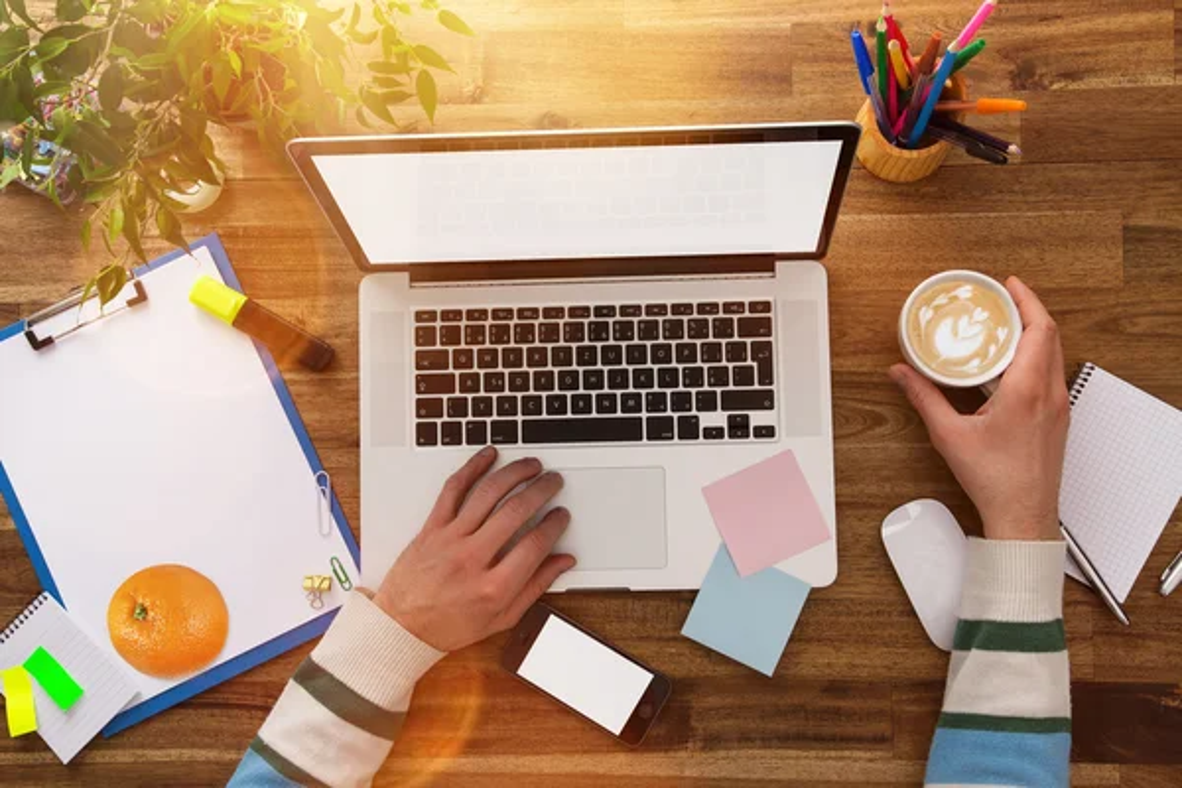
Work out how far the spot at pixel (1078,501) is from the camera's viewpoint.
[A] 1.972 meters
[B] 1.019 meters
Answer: B
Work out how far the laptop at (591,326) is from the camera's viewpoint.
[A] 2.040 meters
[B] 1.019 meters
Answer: B
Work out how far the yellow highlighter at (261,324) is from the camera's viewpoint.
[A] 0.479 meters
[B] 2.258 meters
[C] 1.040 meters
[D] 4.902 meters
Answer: C
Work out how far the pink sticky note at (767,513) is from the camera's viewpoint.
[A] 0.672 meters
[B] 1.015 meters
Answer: B
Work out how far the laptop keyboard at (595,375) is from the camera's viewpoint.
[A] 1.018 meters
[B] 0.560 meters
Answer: A
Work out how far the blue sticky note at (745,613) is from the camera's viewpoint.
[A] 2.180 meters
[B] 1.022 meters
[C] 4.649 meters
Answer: B
